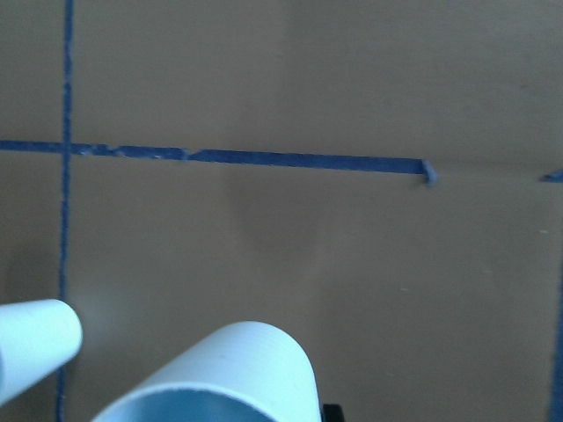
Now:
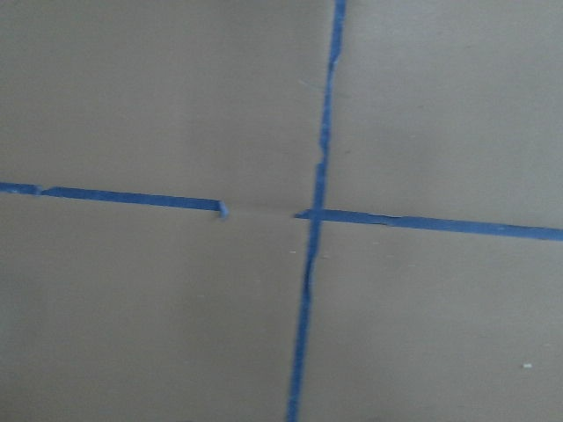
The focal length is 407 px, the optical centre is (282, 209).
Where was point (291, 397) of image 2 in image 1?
out of view
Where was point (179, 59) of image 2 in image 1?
out of view
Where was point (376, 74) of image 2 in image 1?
out of view
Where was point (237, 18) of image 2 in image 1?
out of view
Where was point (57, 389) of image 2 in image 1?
hidden
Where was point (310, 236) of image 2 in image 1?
out of view
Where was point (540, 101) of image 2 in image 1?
out of view
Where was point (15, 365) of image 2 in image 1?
hidden
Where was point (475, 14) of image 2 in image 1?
out of view
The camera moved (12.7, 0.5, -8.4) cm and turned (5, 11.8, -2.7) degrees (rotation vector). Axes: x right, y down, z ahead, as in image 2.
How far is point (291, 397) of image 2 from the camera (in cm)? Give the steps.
In image 1: out of view, so can't triangulate
Depth by eye ≈ 35.7 cm
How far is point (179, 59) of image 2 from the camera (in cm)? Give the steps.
In image 1: out of view, so can't triangulate
Depth by eye ≈ 38.4 cm
